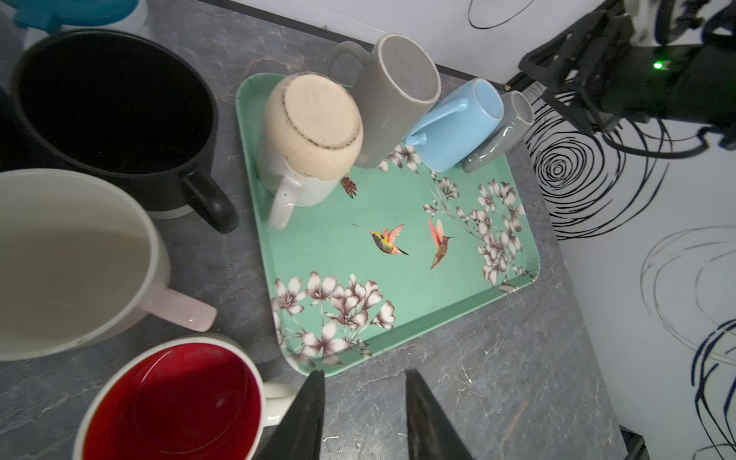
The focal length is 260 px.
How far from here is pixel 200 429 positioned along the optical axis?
19.3cm

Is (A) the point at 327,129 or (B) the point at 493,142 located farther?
(B) the point at 493,142

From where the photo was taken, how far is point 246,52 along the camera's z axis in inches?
11.99

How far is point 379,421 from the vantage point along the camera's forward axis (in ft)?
0.887

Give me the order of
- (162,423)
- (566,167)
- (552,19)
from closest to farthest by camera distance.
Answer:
(162,423), (552,19), (566,167)

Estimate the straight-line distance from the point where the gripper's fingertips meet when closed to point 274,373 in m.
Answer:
0.177

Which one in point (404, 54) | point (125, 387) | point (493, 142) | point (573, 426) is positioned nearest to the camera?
point (125, 387)

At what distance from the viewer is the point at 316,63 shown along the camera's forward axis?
35.1 centimetres

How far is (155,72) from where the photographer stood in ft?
0.560

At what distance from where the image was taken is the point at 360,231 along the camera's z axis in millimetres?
311

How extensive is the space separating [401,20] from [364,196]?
303 mm

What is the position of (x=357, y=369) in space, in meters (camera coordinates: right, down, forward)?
(-0.008, 0.135, 0.274)

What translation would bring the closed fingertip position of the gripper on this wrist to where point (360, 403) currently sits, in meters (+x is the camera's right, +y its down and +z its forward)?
(-0.005, 0.113, 0.171)

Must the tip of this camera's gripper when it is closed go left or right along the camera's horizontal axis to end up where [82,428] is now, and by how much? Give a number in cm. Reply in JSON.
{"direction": "left", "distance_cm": 13.4}

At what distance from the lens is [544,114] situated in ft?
1.932

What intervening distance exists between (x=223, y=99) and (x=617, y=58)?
16.03 inches

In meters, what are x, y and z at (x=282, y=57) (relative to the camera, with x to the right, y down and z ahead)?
(-0.105, -0.209, 0.326)

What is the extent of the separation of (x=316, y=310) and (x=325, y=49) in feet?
1.091

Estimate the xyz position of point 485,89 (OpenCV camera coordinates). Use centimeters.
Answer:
(15.1, -17.1, 32.4)

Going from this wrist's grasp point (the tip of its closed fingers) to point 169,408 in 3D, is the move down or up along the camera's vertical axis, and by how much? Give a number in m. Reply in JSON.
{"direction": "down", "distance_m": 0.070}

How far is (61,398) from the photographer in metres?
0.174

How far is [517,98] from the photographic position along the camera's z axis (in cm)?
36.6

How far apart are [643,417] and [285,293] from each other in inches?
27.70

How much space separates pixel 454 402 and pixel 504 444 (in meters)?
0.099

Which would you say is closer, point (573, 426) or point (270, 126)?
point (270, 126)

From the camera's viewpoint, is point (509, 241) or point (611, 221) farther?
point (611, 221)

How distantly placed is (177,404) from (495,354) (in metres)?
0.375
